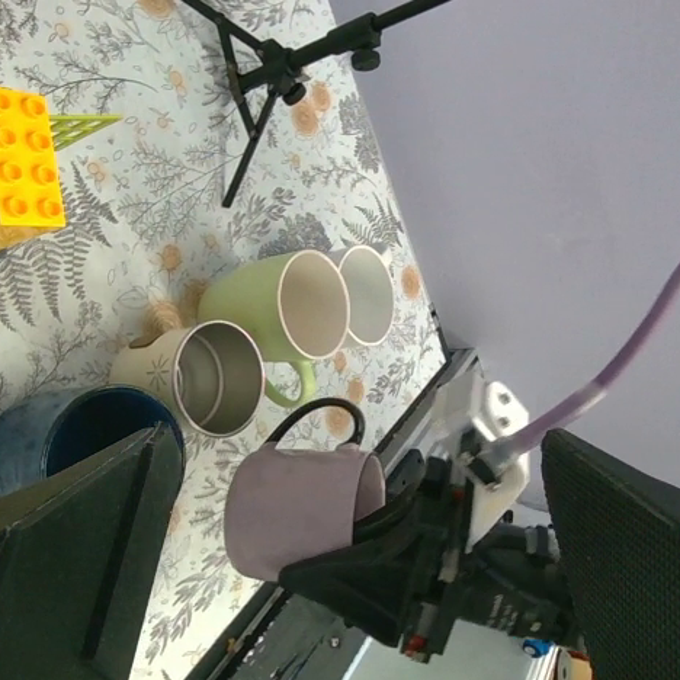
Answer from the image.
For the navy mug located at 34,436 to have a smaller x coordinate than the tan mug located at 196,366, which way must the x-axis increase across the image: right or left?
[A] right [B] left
A
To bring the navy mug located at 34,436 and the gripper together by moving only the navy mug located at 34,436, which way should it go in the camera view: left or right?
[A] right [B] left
A
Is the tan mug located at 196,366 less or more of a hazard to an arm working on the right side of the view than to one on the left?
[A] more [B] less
B
